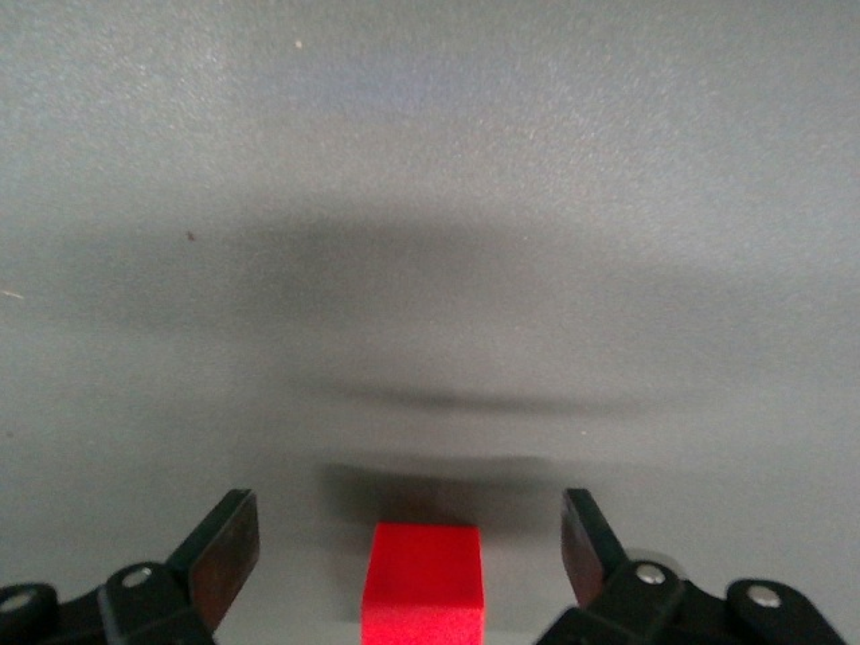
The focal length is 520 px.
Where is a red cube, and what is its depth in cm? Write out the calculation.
Pixel: (422, 598)
Edge pixels: (366, 583), (481, 583)
Size in the image = 481 - 366 = 115 px
Actual size ≈ 3.3 cm
Distance = focal length × actual size / size in the image = 520 × 3.3 / 115 = 14.9 cm
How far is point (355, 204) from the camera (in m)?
0.150
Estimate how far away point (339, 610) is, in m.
0.186
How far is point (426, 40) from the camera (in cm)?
13.9
